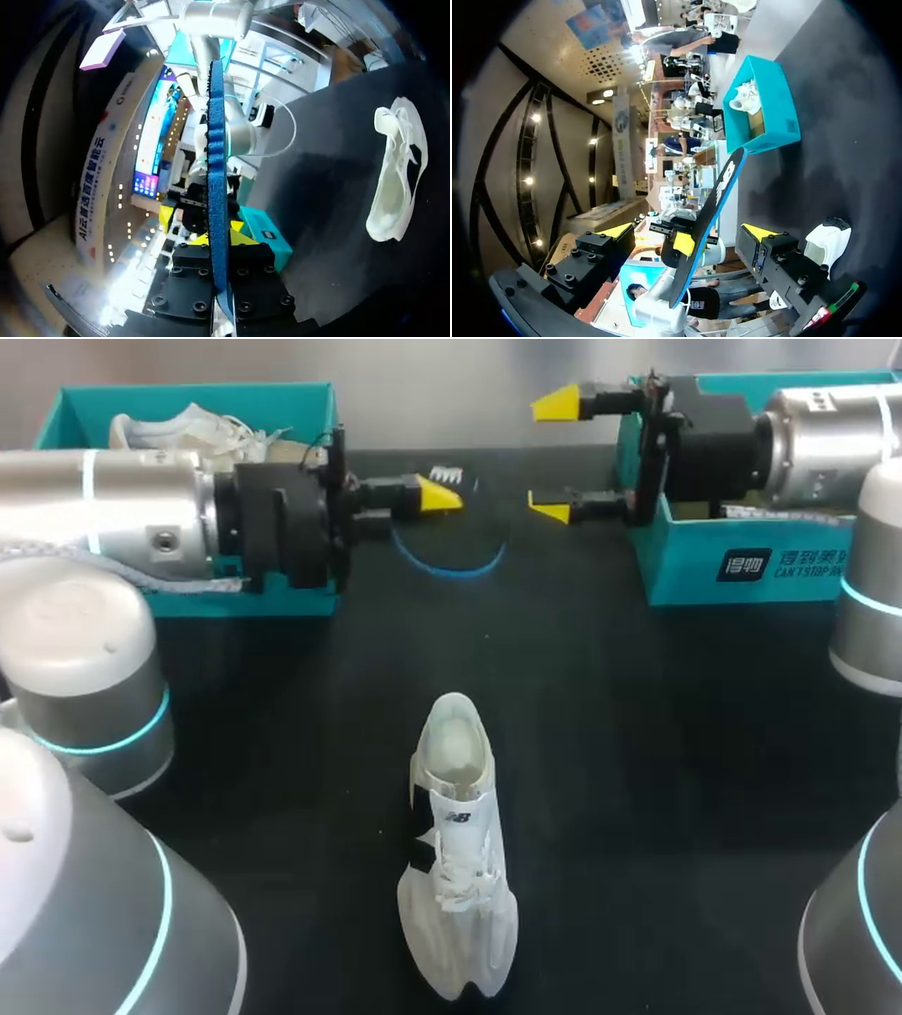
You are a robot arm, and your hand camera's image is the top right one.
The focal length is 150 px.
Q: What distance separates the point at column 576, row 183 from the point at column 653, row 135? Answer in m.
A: Roughly 4.13 m in a straight line.
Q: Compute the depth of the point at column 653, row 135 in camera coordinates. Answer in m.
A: The point at column 653, row 135 sits about 6.69 m away.
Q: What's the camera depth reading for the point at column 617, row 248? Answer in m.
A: 0.08 m or so.
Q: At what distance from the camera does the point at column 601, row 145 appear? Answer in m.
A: Approximately 6.12 m.
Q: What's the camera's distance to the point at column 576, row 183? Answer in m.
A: The point at column 576, row 183 sits about 4.80 m away.
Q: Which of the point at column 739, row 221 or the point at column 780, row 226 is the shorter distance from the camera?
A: Looks like the point at column 780, row 226.
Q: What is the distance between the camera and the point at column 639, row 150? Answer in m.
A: 6.76 m.
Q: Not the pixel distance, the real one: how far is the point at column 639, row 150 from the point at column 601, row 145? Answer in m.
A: The distance is about 1.92 m.
